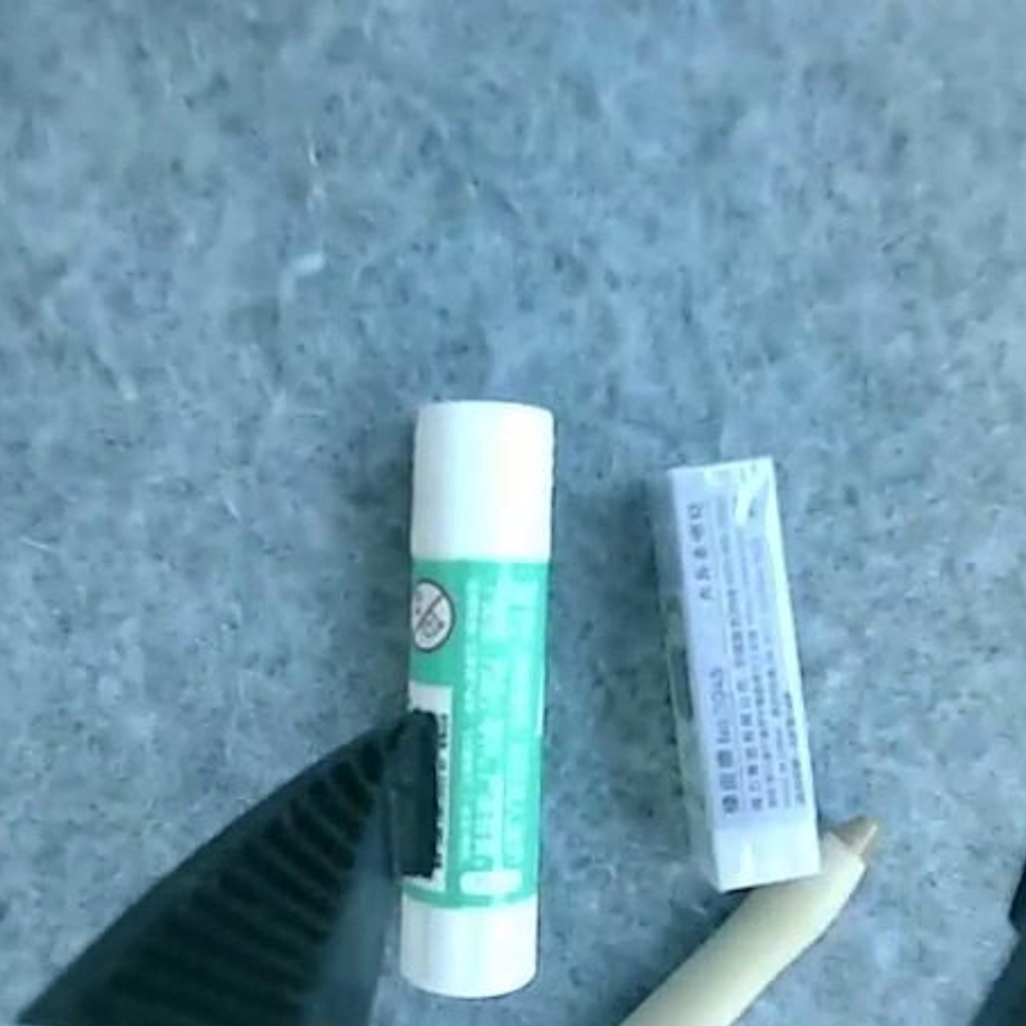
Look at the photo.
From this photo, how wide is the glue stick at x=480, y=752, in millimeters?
Around 19 mm, I'd say.
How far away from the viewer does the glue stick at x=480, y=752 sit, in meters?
Approximately 0.139 m.
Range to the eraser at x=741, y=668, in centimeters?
About 14.3 cm from the camera.
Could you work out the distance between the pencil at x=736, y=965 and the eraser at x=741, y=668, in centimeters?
I'd say 4.5 cm.
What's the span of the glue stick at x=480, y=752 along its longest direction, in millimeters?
Best guess, 81 mm.
